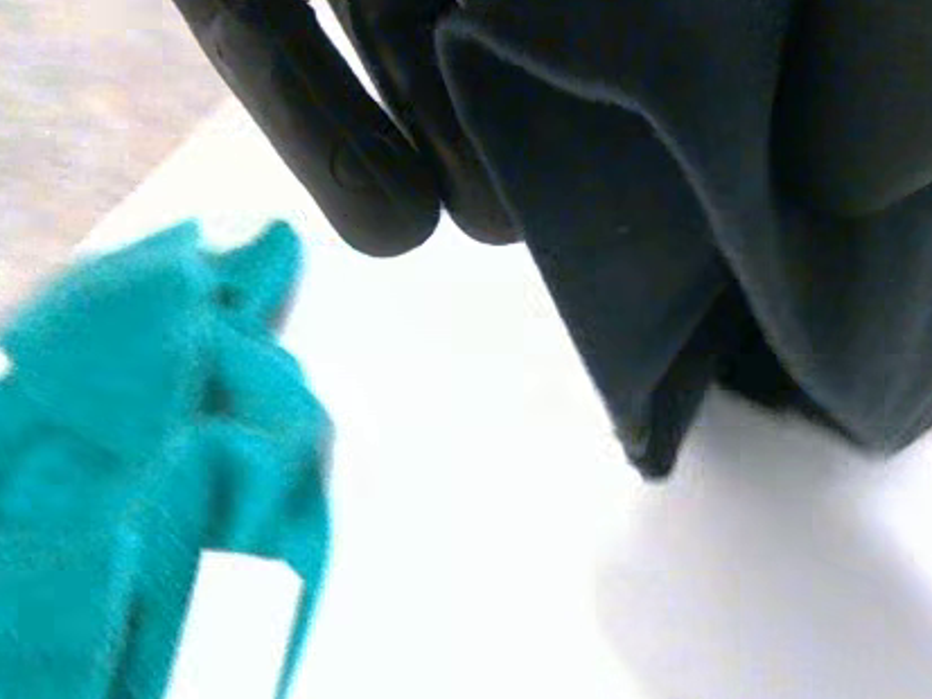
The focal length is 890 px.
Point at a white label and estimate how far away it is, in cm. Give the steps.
Position in the image: (238, 639)
Edge pixels: (183, 632), (285, 658)
Apparent size = sqrt((285 - 183)^2 + (658 - 632)^2) = 105 px
True size ≈ 3.1 cm
Distance = focal length * true size / apparent size = 890 * 3.1 / 105 = 26.3 cm
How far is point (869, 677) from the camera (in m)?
0.185
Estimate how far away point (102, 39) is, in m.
0.613
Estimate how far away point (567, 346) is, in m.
0.297
